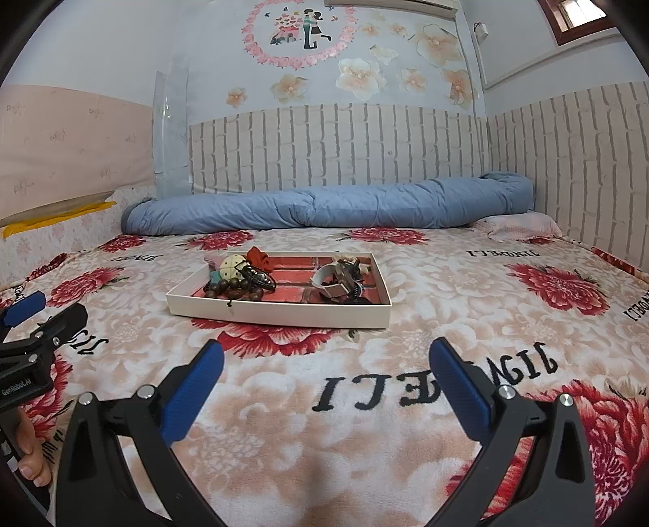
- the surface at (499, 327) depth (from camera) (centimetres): 27.5
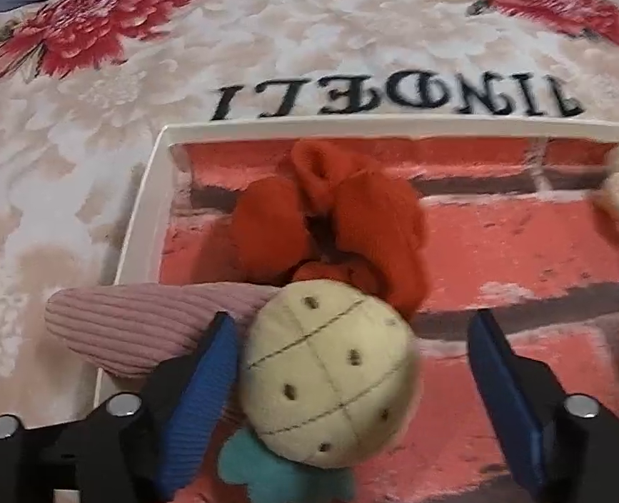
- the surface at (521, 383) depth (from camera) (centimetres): 8.4
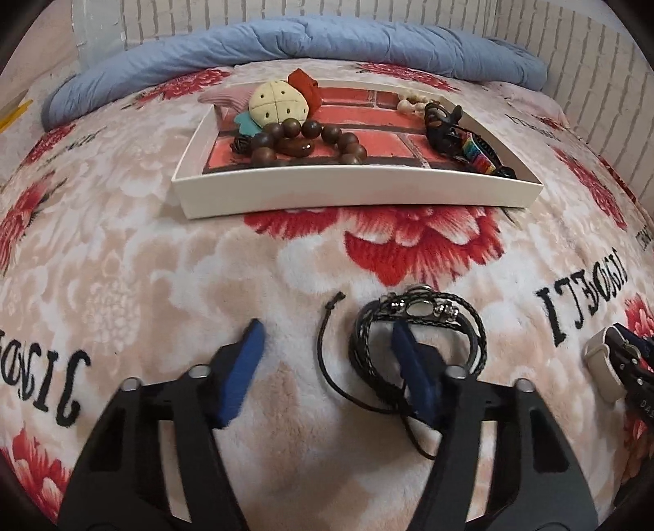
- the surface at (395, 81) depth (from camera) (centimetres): 42.2
